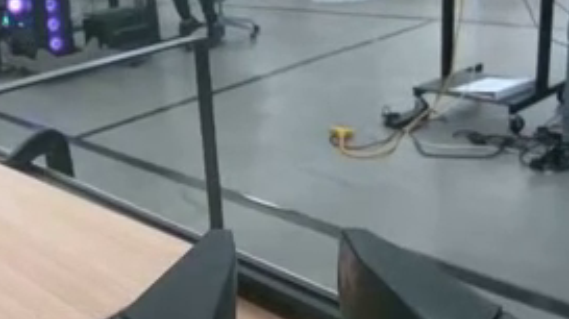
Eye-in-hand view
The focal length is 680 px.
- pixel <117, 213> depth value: 0.49 m
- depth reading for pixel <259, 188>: 2.85 m
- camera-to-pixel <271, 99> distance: 4.05 m
